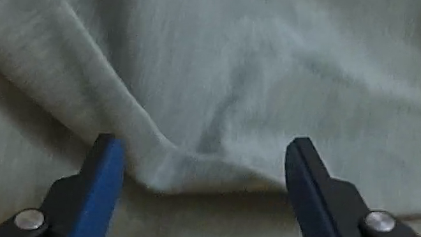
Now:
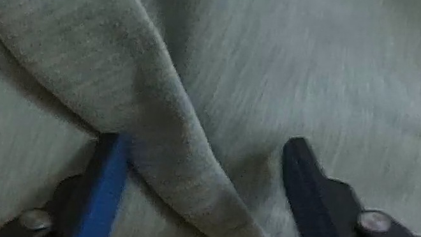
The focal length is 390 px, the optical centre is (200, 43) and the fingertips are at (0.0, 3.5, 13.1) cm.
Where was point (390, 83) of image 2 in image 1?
[309, 41]
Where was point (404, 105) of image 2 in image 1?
[328, 58]
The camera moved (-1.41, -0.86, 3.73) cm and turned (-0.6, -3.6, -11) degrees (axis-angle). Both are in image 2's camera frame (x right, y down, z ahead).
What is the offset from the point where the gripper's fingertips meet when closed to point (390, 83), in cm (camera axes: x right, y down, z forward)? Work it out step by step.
Match in image 1: (309, 41)
Lens distortion: too large to triangulate
Depth ~ 15.9 cm
Right of the camera ~ 8.5 cm
Down from the camera ~ 1.8 cm
Offset = (right, down, depth) - fingertips = (8.5, 1.8, 15.9) - (0.0, 3.5, 13.1) = (8.5, -1.7, 2.8) cm
If I closed now, would that point be between the fingertips? no
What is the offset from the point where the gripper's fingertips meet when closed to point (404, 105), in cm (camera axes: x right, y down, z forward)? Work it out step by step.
Match in image 1: (328, 58)
Lens distortion: too large to triangulate
Depth ~ 15.9 cm
Right of the camera ~ 9.3 cm
Down from the camera ~ 2.8 cm
Offset = (right, down, depth) - fingertips = (9.3, 2.8, 15.9) - (0.0, 3.5, 13.1) = (9.3, -0.7, 2.8) cm
If I closed now, would that point be between the fingertips? no
